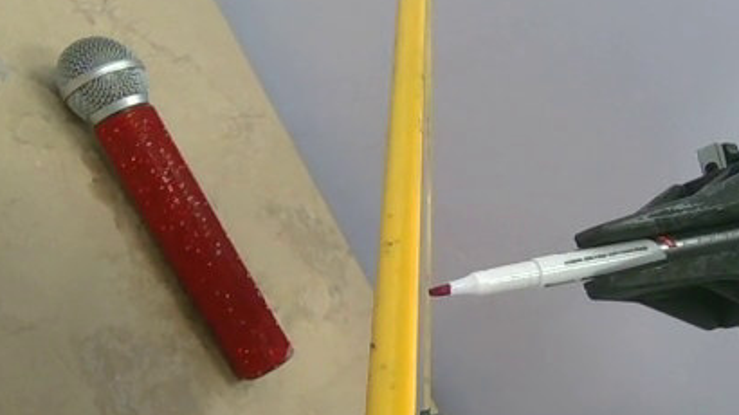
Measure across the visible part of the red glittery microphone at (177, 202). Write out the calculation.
True size ≈ 22.7 cm
Opposite edges: (78, 42), (278, 365)
Size in the image = √((278 - 78)² + (365 - 42)²) = 380 px
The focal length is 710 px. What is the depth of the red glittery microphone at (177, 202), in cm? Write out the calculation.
Depth = focal length · true size / size in the image = 710 · 22.7 / 380 = 42.4 cm
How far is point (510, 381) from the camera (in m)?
0.779
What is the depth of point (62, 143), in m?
0.412
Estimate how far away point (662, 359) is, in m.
0.737
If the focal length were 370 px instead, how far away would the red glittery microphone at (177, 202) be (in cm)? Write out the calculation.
Depth = focal length · true size / size in the image = 370 · 22.7 / 380 = 22.1 cm
